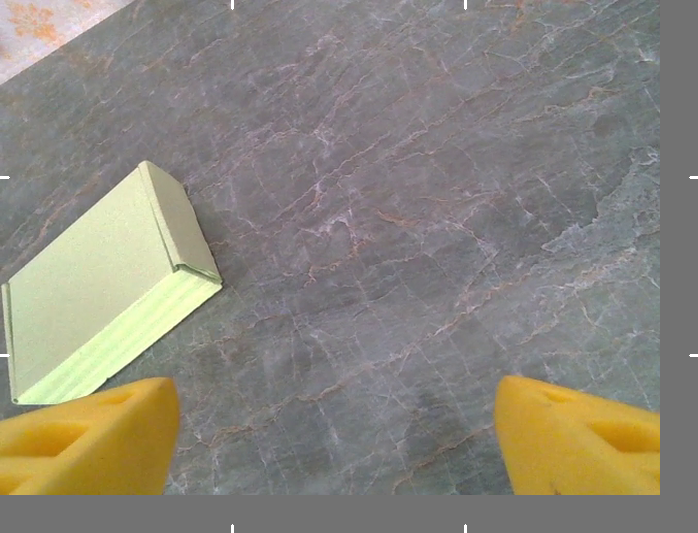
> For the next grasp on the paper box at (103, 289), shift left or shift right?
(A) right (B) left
B
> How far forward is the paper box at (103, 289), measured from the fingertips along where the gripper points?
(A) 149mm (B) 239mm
A
